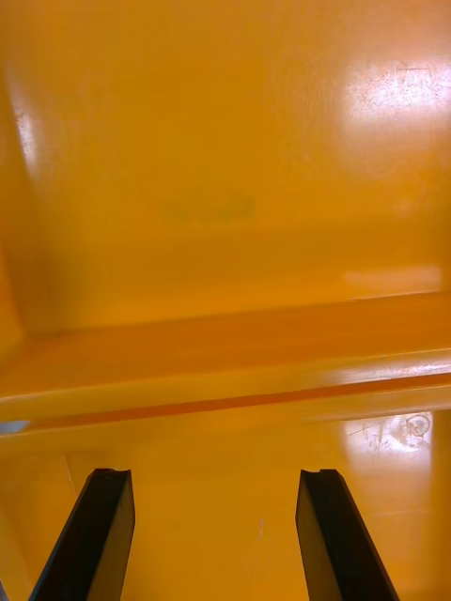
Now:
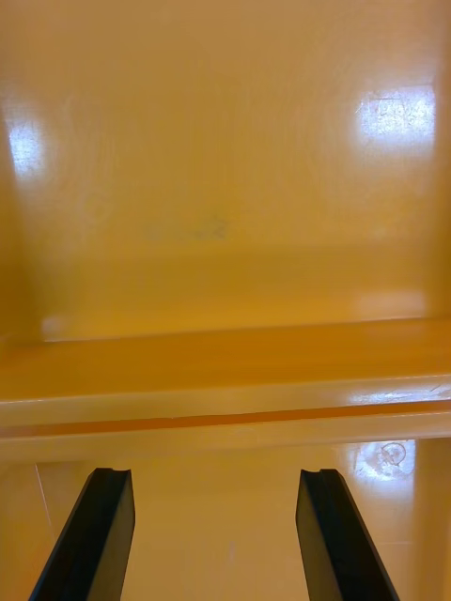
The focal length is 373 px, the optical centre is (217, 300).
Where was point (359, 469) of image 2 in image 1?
[384, 442]
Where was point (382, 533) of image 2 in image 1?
[406, 503]
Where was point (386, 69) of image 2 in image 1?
[414, 38]
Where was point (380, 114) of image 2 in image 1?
[406, 85]
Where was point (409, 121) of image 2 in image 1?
[436, 91]
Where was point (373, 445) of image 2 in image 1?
[398, 418]
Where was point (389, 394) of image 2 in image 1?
[427, 366]
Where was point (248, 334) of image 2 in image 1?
[276, 314]
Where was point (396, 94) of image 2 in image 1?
[423, 63]
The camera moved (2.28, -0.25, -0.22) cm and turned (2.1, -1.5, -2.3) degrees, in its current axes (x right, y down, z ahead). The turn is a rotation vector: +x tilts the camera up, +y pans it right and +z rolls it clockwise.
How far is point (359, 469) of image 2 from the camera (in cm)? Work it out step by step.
Same point in image 1: (384, 442)
Lens distortion: small
With the camera's turn undone = (384, 442) rotated by (-2.1, 1.5, 2.3) degrees = (392, 467)
Disparity in x = 392 - 359 = 33 px
Pixels from centre = 392 - 217 = 175 px
Depth = (focal length × move right - pixels from centre × move ahead) / disparity = (373 × 2.28 - 175 × (-0.22)) / 33 = (850.44 - (-38.5)) / 33 = 888.94 / 33 = 26.9 cm
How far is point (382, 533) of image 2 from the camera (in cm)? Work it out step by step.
Same point in image 1: (406, 503)
Lens distortion: too large to triangulate
Depth by eye ≈ 28.0 cm
